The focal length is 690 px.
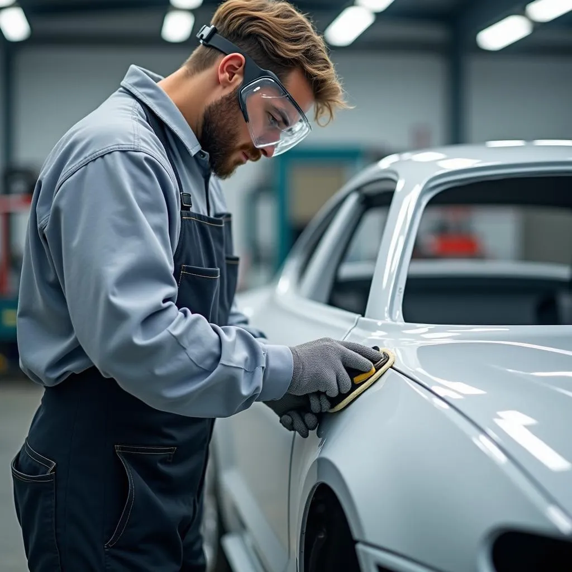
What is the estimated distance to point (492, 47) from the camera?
366 inches

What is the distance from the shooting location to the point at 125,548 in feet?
4.63

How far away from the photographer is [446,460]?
3.60ft

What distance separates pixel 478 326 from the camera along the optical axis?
1555 mm

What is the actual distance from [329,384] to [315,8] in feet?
28.8

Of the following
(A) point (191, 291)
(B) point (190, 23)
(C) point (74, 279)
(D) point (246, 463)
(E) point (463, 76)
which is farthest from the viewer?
(E) point (463, 76)

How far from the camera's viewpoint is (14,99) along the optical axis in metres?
10.2

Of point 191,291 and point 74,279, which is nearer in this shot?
point 74,279

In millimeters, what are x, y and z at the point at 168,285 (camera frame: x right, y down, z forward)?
(-206, 0, 1211)

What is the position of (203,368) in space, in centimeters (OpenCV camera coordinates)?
(-15, 14, 122)

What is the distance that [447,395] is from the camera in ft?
4.00

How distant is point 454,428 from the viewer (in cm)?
113

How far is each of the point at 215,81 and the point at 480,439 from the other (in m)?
0.89

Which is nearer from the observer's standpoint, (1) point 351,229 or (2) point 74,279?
(2) point 74,279

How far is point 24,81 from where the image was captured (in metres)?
10.3

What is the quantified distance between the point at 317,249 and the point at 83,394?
1.54m

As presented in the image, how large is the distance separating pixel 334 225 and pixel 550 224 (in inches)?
338

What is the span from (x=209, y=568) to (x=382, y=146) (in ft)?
29.8

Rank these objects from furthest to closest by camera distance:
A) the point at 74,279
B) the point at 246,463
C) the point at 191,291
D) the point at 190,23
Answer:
the point at 190,23 → the point at 246,463 → the point at 191,291 → the point at 74,279

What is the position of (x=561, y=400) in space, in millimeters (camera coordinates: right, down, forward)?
(472, 196, 1188)

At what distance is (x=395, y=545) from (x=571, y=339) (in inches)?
26.1

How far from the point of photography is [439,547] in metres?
1.04

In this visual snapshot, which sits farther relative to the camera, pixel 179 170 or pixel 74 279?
pixel 179 170
